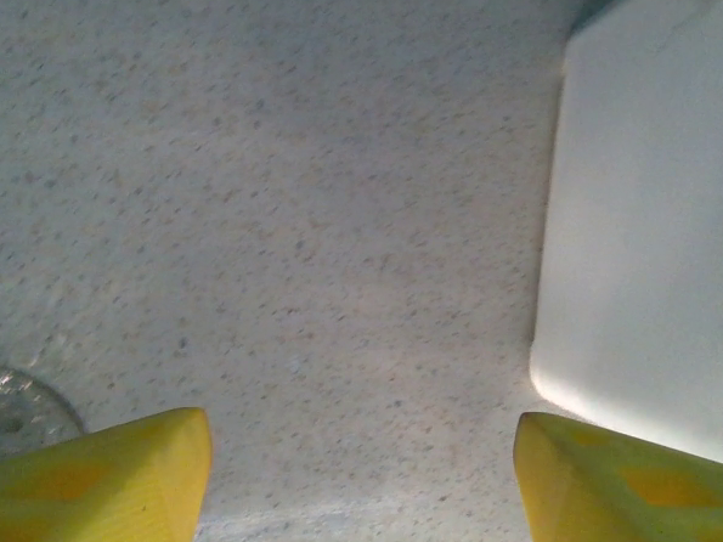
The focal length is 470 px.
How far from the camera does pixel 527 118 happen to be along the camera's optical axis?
0.33 meters

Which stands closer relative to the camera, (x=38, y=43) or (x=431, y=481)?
(x=38, y=43)

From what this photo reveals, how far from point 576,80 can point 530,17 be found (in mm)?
57

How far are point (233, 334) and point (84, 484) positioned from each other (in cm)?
19.8

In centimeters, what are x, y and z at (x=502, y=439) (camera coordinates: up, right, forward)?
(-11.6, 9.7, 32.9)

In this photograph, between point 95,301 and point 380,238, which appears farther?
point 380,238

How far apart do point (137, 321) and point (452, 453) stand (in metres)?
0.21

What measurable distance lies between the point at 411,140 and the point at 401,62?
5.0 cm

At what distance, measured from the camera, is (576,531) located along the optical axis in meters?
0.07

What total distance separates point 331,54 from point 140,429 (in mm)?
257

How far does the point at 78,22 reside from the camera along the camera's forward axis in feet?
0.78

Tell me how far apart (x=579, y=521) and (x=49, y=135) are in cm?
27.2

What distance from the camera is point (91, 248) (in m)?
0.24

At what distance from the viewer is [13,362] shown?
23.0 cm

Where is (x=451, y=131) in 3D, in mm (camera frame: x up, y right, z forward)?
(92, 59, 311)

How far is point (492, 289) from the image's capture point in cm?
32.4

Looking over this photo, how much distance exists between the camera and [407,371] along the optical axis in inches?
11.95

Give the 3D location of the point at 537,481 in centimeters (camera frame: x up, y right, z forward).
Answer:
(-3.7, 3.1, 8.4)

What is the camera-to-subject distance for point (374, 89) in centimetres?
29.2

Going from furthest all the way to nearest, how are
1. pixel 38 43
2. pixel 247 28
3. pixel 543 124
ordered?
1. pixel 543 124
2. pixel 247 28
3. pixel 38 43

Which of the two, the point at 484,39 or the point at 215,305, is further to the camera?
the point at 484,39

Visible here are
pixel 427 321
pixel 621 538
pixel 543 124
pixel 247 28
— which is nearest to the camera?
pixel 621 538

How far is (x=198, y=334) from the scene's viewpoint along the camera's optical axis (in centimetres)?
26.0
